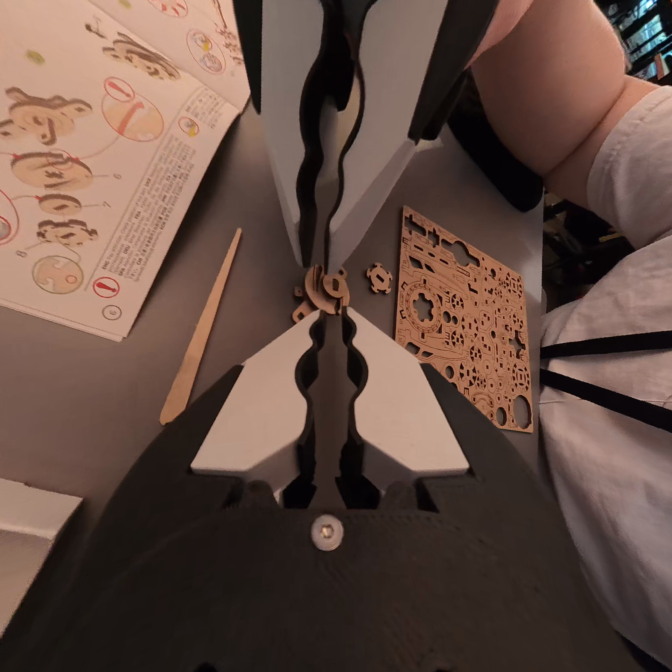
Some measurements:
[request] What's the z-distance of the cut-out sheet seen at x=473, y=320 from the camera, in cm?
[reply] The cut-out sheet seen at x=473, y=320 sits about 25.1cm away.
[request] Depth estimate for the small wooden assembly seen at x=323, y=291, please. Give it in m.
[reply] About 0.173m from the camera.
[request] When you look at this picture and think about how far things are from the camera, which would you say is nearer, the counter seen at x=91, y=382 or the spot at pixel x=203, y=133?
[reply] The counter seen at x=91, y=382, I think.
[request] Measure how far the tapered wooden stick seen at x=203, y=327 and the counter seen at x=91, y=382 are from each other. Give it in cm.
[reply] About 4.7cm.
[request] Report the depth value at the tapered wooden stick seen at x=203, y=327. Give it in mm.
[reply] The camera is 136mm from the tapered wooden stick seen at x=203, y=327.
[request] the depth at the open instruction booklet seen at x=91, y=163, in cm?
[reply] Somewhere near 11.6cm.
